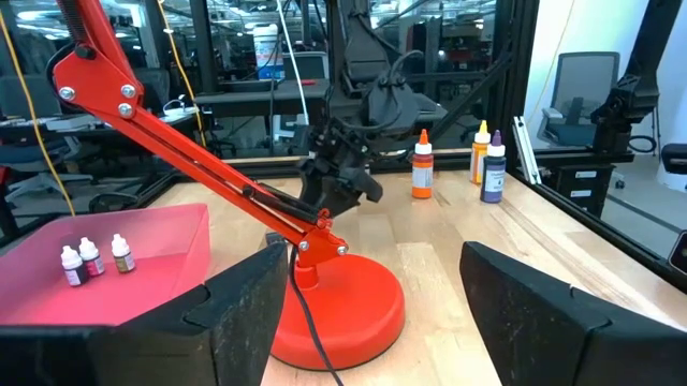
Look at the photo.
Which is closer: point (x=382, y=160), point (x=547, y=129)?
Point (x=382, y=160)
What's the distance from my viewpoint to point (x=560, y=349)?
63 millimetres
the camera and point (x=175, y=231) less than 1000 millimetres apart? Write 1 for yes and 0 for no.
1
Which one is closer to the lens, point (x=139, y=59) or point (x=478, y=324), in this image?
Point (x=478, y=324)
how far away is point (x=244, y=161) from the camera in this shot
832 millimetres
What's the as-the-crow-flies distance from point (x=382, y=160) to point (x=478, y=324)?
706 millimetres
